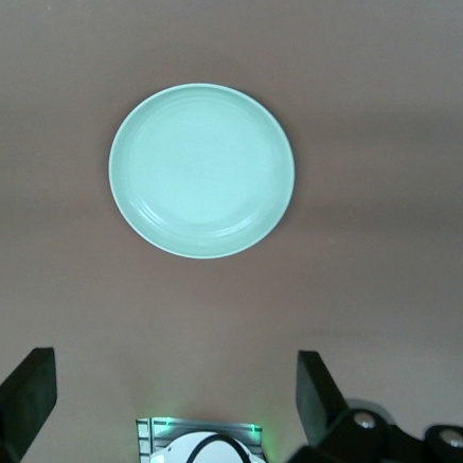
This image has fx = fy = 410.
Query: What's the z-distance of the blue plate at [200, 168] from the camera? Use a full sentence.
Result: The distance from the camera to the blue plate at [200, 168] is 45.6 centimetres.
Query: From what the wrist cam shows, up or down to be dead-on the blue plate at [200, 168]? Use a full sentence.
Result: Seen from the hand camera, aiming at the blue plate at [200, 168] calls for a shift up.
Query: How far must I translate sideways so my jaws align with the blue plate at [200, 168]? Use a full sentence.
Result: The lateral shift required before the jaws line up with the blue plate at [200, 168] is 0.7 centimetres right.
